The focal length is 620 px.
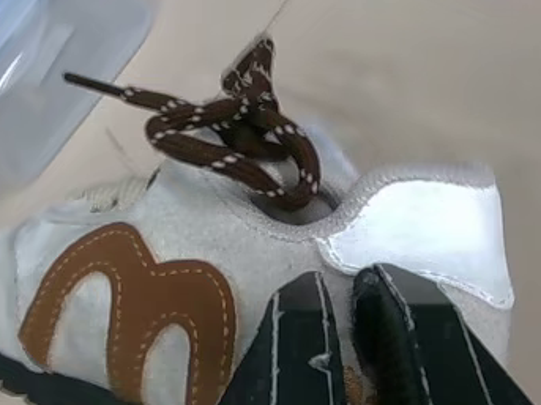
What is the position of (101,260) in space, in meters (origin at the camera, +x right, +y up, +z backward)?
(-0.037, -0.013, -0.134)

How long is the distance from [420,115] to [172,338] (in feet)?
0.360

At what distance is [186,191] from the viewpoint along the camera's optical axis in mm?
130

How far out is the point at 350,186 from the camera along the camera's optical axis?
124 mm

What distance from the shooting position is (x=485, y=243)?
0.108m

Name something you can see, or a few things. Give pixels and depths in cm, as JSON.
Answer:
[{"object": "white-and-brown shoe", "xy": [150, 303], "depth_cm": 12.4}]

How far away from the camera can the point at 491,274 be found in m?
0.107

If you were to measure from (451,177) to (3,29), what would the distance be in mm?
229

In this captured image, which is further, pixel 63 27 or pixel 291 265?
pixel 63 27

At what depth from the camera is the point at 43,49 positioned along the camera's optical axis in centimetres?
28.9

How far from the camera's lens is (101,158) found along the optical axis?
28.4 cm

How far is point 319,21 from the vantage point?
23.8 centimetres

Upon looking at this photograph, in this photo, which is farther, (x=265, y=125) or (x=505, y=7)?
(x=505, y=7)

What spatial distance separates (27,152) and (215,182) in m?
0.205

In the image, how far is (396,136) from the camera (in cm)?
19.1

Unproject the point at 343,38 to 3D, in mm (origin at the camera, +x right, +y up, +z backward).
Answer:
(26, 59, -226)

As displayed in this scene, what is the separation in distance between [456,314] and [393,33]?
154 millimetres

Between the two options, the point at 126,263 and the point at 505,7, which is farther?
the point at 505,7
